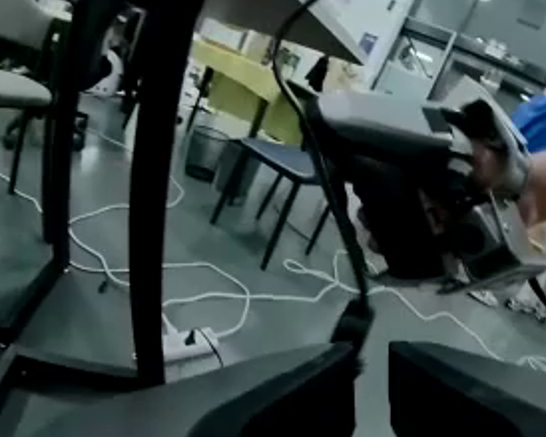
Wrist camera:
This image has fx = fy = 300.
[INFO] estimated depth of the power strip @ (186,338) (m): 0.75
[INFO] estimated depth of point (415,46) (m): 3.98
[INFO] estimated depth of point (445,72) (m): 3.75
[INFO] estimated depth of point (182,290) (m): 0.96
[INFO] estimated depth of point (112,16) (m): 1.34
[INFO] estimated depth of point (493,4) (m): 3.14
